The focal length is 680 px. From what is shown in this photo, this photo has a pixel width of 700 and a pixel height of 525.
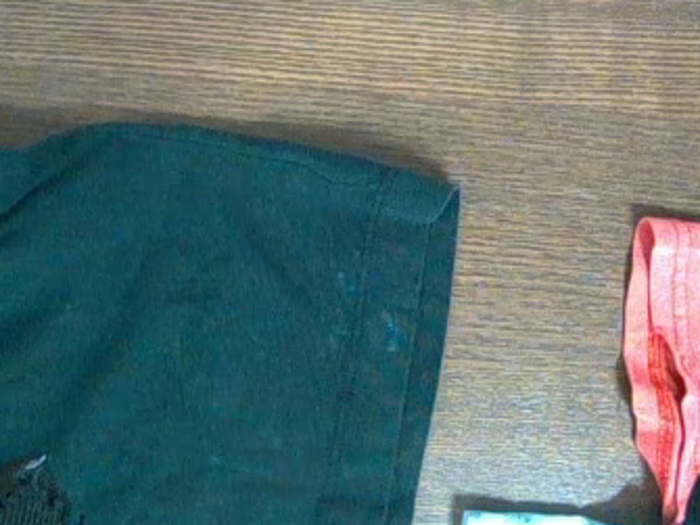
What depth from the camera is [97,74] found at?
0.858 ft

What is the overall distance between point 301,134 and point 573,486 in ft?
0.554

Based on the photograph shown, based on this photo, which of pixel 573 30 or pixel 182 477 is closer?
pixel 182 477

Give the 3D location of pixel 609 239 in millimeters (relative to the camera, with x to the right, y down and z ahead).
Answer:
(102, -9, 263)

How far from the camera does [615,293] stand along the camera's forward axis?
10.28 inches

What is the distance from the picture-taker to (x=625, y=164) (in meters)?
0.266

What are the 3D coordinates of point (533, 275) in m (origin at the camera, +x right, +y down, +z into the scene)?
(0.072, 0.005, 0.261)

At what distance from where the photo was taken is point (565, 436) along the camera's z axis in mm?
256

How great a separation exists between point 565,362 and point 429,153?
9.6 cm

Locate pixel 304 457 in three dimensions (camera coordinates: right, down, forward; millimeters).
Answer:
(-16, 71, 251)

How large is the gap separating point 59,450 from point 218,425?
57mm

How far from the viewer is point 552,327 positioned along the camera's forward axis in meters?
0.259

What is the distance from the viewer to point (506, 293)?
0.852 feet

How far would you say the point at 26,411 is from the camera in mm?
248

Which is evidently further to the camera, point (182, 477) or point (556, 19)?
point (556, 19)

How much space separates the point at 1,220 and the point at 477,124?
18.3 cm

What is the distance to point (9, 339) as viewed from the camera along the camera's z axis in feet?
0.819

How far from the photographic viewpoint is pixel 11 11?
0.262 meters

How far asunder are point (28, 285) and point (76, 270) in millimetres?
18

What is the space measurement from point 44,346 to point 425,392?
0.459ft
